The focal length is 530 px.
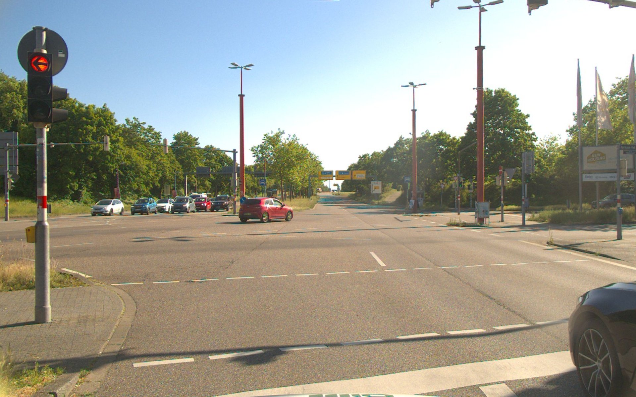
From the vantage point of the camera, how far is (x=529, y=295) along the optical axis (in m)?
8.75

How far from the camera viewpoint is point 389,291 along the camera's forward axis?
901cm

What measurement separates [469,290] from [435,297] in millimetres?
948

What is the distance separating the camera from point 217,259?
43.6 ft

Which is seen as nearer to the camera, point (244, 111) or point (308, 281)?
point (308, 281)

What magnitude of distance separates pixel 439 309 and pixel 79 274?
22.1ft

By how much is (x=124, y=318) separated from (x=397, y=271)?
6.14m

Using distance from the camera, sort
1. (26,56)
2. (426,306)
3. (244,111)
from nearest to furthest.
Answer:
1. (26,56)
2. (426,306)
3. (244,111)

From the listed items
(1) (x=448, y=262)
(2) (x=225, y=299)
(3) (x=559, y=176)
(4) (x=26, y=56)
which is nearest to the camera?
(4) (x=26, y=56)

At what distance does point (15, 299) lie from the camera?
8.28 m

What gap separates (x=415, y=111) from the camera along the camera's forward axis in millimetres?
55162

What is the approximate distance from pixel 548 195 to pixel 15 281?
215 feet

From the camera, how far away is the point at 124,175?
73.5 m

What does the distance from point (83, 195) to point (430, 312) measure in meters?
67.6

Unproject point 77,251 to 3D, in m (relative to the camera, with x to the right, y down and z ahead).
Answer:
(-6.89, 1.52, 15.00)

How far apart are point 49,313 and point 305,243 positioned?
1156cm

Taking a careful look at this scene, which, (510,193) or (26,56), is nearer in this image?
(26,56)

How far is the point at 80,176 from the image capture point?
67.0 m

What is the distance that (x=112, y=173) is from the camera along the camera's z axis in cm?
7288

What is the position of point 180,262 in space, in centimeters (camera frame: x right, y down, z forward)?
(-337, 152, 1261)

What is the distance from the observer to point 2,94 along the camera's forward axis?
3050 inches

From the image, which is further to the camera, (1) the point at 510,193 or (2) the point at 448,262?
(1) the point at 510,193

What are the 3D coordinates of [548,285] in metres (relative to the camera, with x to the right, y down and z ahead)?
(4.09, 1.56, 9.73)
